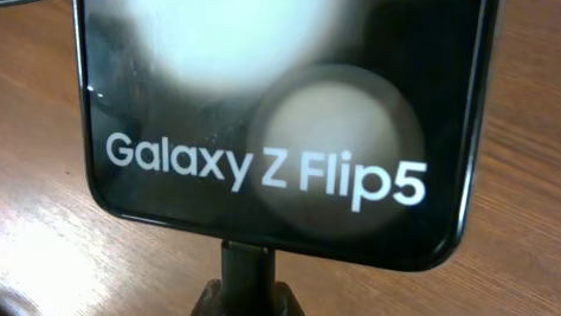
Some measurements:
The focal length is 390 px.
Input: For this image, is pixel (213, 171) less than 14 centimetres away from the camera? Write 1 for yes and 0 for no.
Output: 1
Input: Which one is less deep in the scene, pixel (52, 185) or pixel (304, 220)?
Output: Pixel (304, 220)
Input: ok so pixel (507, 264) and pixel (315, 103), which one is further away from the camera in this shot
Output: Pixel (507, 264)
